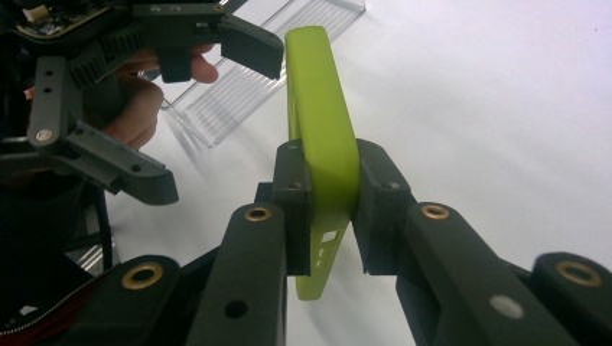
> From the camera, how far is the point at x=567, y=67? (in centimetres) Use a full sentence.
The z-distance from the camera to the point at x=567, y=67 is 24.8 cm.
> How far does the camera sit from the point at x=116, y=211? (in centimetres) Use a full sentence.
Looking through the camera, the point at x=116, y=211 is about 36.3 cm away.
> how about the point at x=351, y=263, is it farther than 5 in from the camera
yes
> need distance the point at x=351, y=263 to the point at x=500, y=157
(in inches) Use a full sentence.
The Euclidean distance from the point at x=351, y=263 to the point at x=500, y=157 measures 5.3 in.
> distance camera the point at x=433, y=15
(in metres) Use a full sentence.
From the lens, the point at x=433, y=15 is about 0.331 m away.
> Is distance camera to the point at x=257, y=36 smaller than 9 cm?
no
